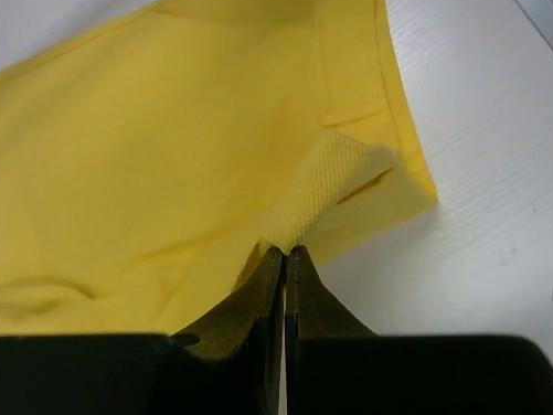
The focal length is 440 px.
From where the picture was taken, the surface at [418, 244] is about 32.9 centimeters away.
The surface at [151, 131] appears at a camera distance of 37.9 centimeters.
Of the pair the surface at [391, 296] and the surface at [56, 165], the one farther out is the surface at [56, 165].
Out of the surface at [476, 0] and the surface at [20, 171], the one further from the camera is the surface at [20, 171].
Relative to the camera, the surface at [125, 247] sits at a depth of 38.1 centimeters.
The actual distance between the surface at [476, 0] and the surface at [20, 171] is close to 41.7 centimeters.
